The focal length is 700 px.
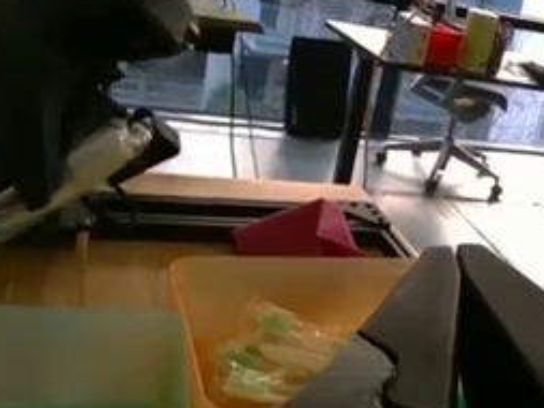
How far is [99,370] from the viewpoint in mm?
460

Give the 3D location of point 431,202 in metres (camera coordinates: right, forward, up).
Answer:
(0.779, 3.334, 0.004)

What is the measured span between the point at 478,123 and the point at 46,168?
3.71m

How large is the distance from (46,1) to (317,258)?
0.30m

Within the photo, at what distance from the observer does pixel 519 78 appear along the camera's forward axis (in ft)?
8.06

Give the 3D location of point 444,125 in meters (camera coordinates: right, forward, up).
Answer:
(0.941, 3.698, 0.427)

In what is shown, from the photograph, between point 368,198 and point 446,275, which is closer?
point 446,275

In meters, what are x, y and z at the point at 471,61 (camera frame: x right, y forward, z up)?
(0.722, 2.413, 0.516)

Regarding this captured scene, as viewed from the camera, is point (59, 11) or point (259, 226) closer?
point (59, 11)

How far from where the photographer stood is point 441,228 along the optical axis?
3.04 meters

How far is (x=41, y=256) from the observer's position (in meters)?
0.67

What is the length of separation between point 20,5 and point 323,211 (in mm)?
374

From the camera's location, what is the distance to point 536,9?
379.2 cm

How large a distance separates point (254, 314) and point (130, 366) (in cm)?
12.3

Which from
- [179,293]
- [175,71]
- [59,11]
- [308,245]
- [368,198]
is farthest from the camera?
[175,71]

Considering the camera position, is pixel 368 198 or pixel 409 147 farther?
pixel 409 147

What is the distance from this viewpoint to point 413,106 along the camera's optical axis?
3.67 m

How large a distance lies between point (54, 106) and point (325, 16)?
3.35 meters

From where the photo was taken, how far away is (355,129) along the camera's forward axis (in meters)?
2.76

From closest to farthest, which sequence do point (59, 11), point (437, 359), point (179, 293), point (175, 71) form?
point (437, 359)
point (59, 11)
point (179, 293)
point (175, 71)

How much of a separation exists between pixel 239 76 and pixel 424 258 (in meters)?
3.61

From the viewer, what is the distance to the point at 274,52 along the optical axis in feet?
11.88

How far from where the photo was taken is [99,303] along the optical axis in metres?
0.61
